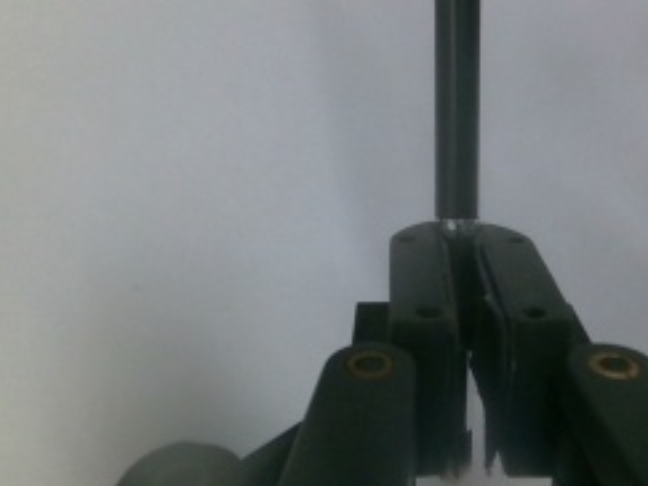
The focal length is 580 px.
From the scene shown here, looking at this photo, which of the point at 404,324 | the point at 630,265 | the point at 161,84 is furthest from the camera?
the point at 161,84

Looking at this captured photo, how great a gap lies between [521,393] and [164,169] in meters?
0.14

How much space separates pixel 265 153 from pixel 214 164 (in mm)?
15

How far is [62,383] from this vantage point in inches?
6.39

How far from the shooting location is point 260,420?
149 mm

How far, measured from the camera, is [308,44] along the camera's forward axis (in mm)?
184

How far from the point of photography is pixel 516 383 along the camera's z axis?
0.07 meters

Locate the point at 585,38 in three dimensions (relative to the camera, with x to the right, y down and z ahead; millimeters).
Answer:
(79, -62, 166)

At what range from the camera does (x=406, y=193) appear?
0.16 m

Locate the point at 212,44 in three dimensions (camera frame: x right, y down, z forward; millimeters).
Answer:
(-35, -63, 190)

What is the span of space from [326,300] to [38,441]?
81 millimetres

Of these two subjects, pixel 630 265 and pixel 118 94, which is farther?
pixel 118 94

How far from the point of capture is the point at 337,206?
0.16m

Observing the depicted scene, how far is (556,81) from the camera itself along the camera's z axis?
0.536ft

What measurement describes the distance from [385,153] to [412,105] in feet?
0.06

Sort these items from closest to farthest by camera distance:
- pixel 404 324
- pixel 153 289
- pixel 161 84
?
pixel 404 324
pixel 153 289
pixel 161 84

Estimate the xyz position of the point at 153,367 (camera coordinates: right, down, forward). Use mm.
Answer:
(-44, 32, 159)

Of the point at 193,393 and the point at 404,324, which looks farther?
the point at 193,393

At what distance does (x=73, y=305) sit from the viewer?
16.9 cm

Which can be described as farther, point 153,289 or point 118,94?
point 118,94

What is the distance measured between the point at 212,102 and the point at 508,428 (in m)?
0.14

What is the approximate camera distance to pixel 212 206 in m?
0.17

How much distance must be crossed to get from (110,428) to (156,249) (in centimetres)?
4.8
